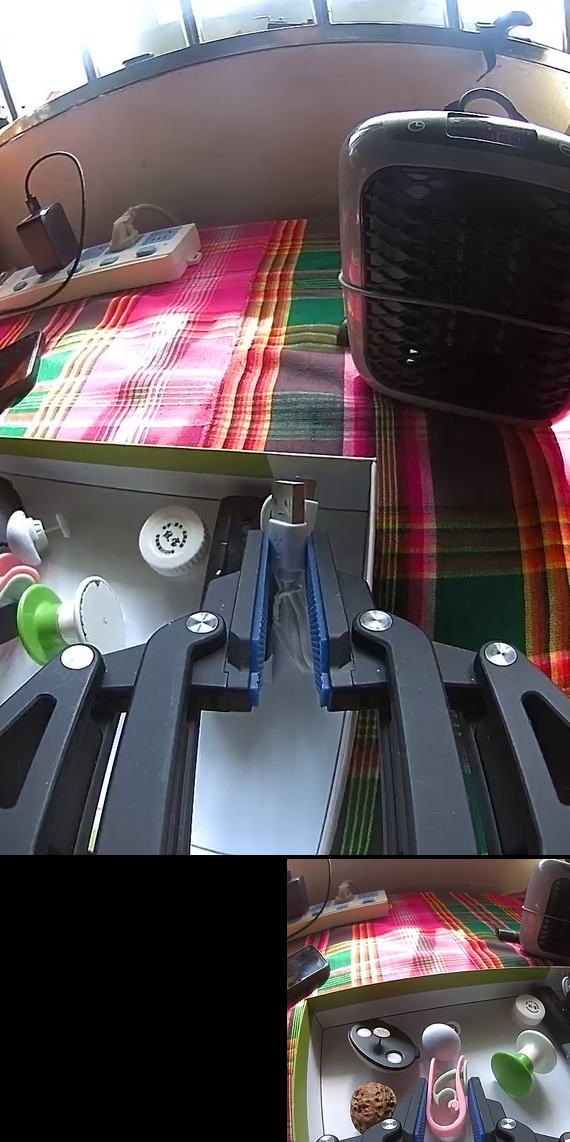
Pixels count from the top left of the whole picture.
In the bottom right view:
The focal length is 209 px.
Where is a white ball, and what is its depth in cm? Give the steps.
Position in the image: (441, 1038)
Opposite edges: (421, 1042), (460, 1042)
Span in pixels = 460 - 421 = 39 px
Physical span ≈ 2.4 cm
Depth = focal length × physical span / span in pixels = 209 × 2.4 / 39 = 12.9 cm
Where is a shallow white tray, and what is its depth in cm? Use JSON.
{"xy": [312, 1058], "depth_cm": 11.6}
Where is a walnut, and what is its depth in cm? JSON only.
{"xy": [373, 1105], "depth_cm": 9.4}
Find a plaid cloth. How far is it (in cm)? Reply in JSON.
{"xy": [413, 936], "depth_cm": 23.7}
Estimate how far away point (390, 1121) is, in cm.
7.9
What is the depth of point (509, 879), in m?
0.42
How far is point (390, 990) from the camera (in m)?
0.14
